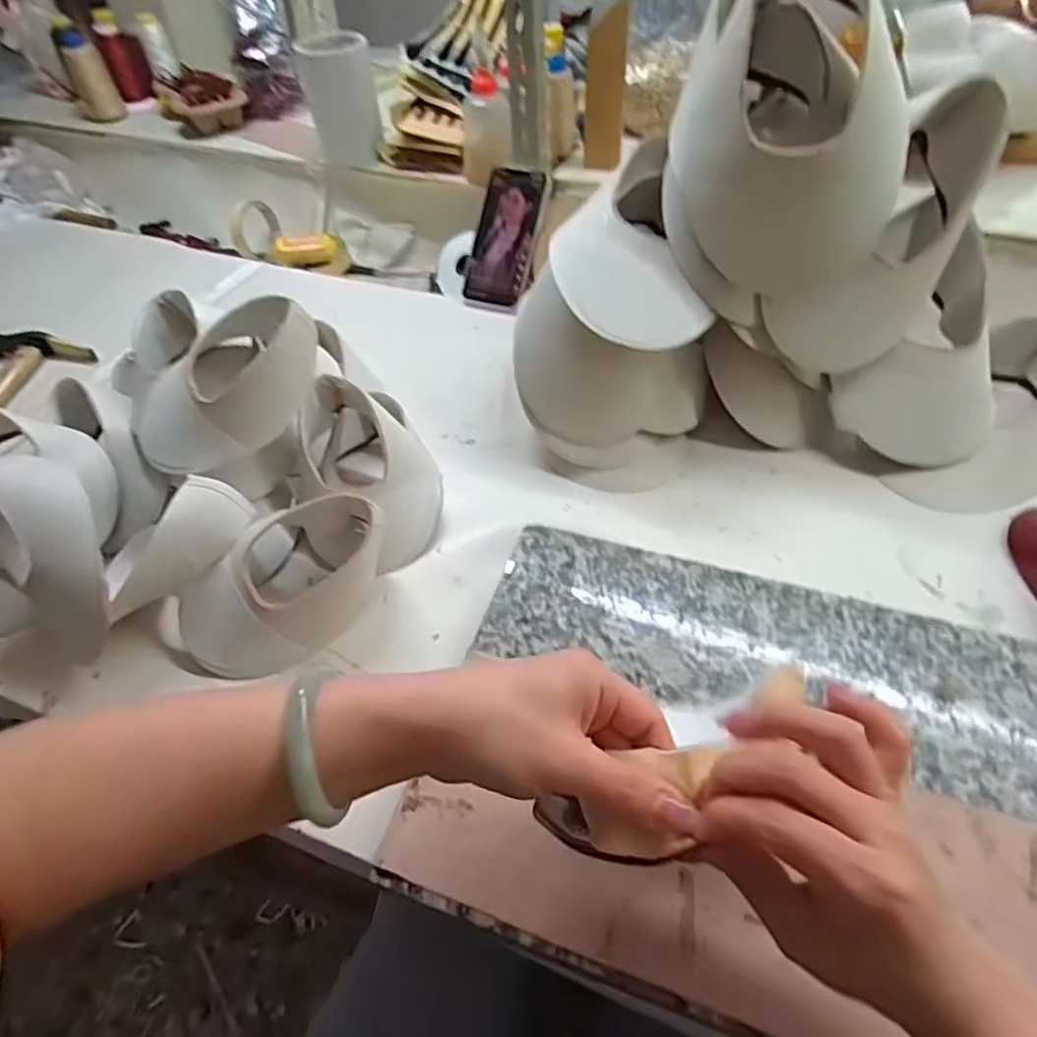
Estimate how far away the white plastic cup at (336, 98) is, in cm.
87.3
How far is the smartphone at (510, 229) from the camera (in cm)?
77.2
